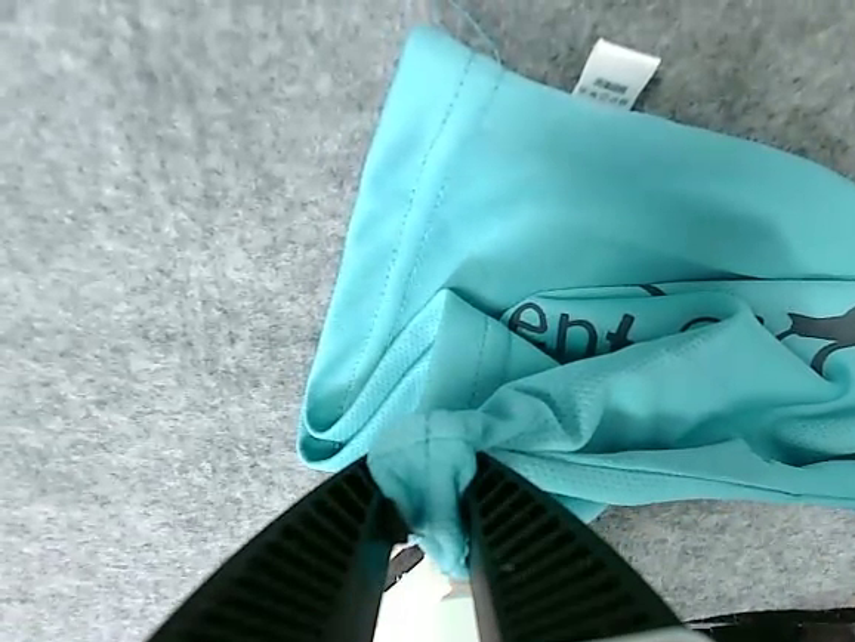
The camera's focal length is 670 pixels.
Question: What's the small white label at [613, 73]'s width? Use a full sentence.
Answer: Edge to edge, the small white label at [613, 73] spans 1.3cm.

